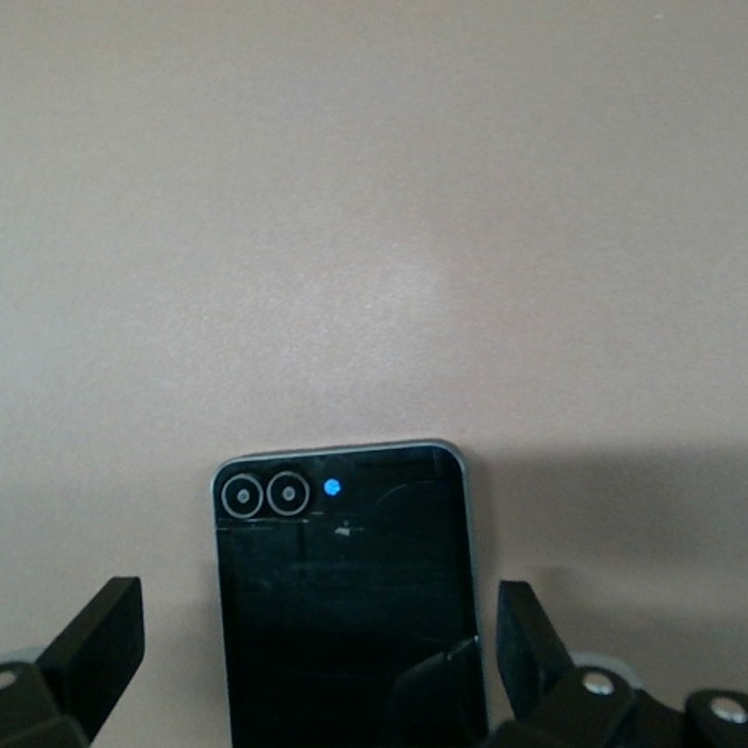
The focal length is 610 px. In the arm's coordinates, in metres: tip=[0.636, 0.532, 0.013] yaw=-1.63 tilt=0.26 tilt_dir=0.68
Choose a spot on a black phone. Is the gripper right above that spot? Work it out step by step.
Black phone: pixel (346, 546)
Where the gripper would land: (334, 586)
Offset right in the picture ≈ 0.004 m
Offset up in the picture ≈ 0.011 m
Picture right, in the arm's axes = (cos(yaw), sin(yaw)) = (cos(-1.63), sin(-1.63)) = (-0.059, -0.998)
Picture up, in the arm's axes = (-sin(yaw), cos(yaw)) = (0.998, -0.059)
Move = offset right × picture right + offset up × picture up = 0.004 × (-0.059, -0.998) + 0.011 × (0.998, -0.059) = (0.011, -0.005) m
Target = tip + move = (0.636, 0.532) + (0.011, -0.005) = (0.647, 0.527) m
Distance to move = √(0.011² + (-0.005)²) = 0.012 m
Lined up (within 0.02 m)? 0.012 < 0.02, so yes
